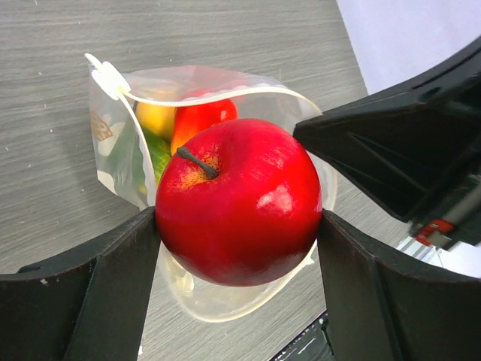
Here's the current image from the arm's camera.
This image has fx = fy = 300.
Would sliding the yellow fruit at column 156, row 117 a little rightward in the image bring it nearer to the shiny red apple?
Yes.
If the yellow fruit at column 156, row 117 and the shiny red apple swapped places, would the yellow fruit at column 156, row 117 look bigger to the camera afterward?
Yes.
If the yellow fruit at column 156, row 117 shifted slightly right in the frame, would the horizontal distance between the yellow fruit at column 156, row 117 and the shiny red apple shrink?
Yes.
